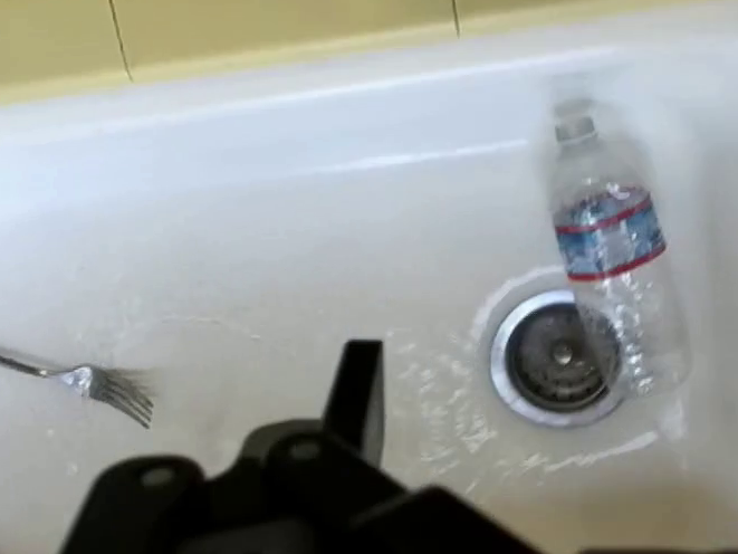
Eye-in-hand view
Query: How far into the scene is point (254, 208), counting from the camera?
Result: 59.4 cm
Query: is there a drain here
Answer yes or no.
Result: yes
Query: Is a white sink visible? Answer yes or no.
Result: yes
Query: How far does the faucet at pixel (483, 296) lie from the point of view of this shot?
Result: no faucet visible
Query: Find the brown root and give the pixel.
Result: can't see any brown root
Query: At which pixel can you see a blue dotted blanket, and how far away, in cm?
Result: not in the image
